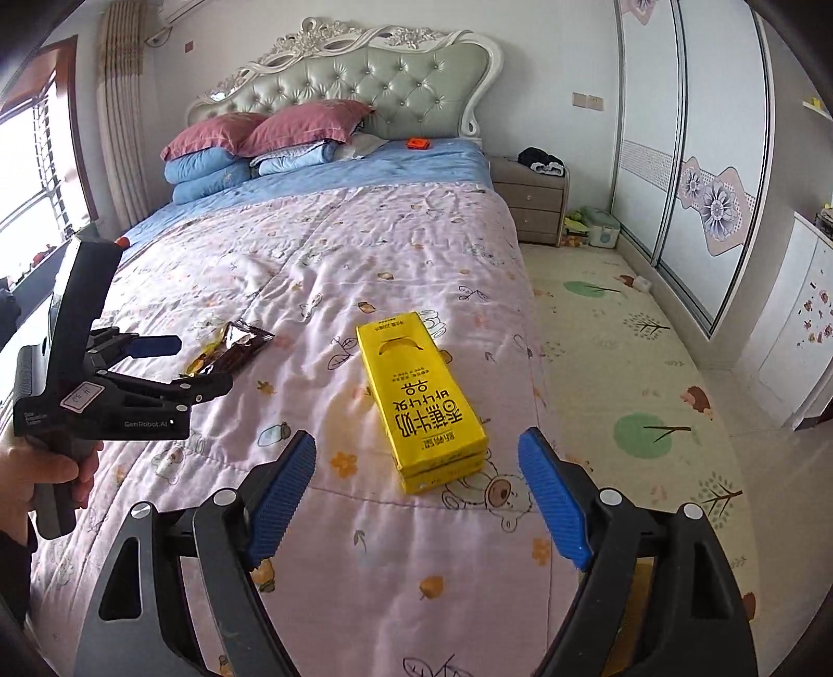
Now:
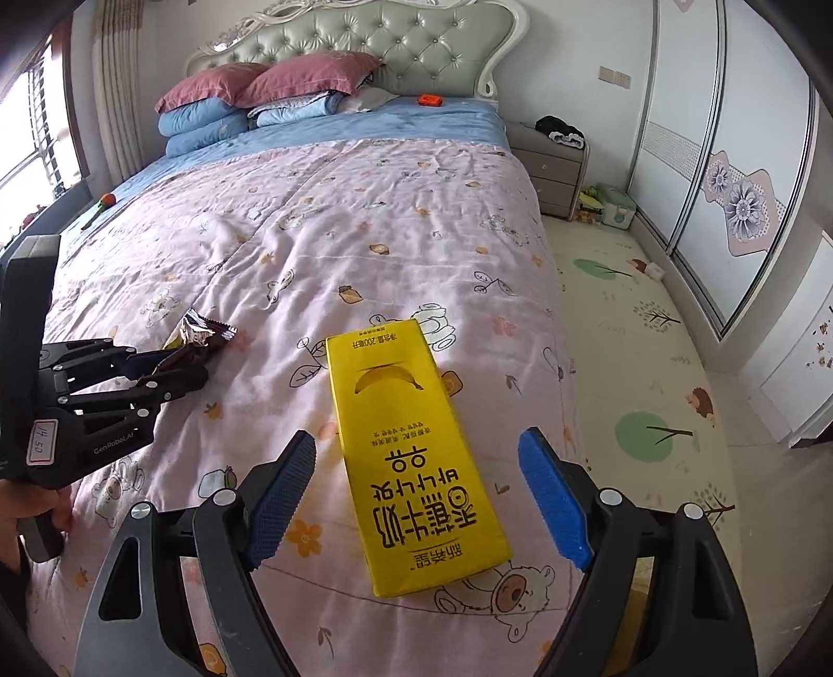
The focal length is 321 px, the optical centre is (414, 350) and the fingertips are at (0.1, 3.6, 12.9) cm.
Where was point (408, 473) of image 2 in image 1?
[416, 395]
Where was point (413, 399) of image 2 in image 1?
[418, 355]
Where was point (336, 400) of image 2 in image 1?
[367, 362]
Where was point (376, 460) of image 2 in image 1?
[395, 389]
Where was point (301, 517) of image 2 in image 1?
[341, 450]
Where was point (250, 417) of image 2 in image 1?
[299, 390]
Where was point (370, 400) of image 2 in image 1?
[390, 356]
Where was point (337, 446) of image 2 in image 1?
[367, 398]
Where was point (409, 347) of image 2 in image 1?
[413, 327]
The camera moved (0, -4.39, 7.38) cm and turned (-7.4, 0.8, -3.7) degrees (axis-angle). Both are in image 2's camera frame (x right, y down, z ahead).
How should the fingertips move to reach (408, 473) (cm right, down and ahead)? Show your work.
Match in image 1: (416, 395)
Lens distortion: small
Corrected for the turn = (416, 395) rotated by (7.4, -0.8, 3.7) degrees = (410, 353)
Disparity in y = 353 - 473 = -120 px
Pixels from centre = 353 - 350 = 3 px
Depth = (focal length * move down - pixels from centre * move ahead) / disparity = (321 * (-4.39) - 3 * 7.38) / (-120) = (-1409.19 - 22.14) / (-120) = -1431.33 / (-120) = 11.9 cm
Right of the camera ≈ -0.2 cm
Down from the camera ≈ 4.8 cm
From the fingertips = (right, down, depth) - fingertips = (-0.2, 4.8, 11.9) - (0.1, 3.6, 12.9) = (-0.3, 1.2, -1.0) cm
If I closed now, would that point be between the fingertips? yes
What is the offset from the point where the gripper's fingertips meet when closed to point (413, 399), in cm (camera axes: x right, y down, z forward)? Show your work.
Match in image 1: (418, 355)
Lens distortion: small
Corrected for the turn = (418, 355) rotated by (7.4, -0.8, 3.7) degrees = (415, 314)
Disparity in y = 314 - 399 = -85 px
Pixels from centre = 314 - 350 = -36 px
Depth = (focal length * move down - pixels from centre * move ahead) / disparity = (321 * (-4.39) - (-36) * 7.38) / (-85) = (-1409.19 - (-265.68)) / (-85) = -1143.51 / (-85) = 13.5 cm
Right of the camera = (x - centre x) * depth / focal length = (413 - 414) * 13.5 / 321 = 0.0 cm
Down from the camera = (y - centre y) * depth / focal length = (399 - 350) * 13.5 / 321 = 2.1 cm
From the fingertips = (right, down, depth) - fingertips = (0.0, 2.1, 13.5) - (0.1, 3.6, 12.9) = (-0.1, -1.5, 0.6) cm
If I closed now, would that point be between the fingertips? maybe
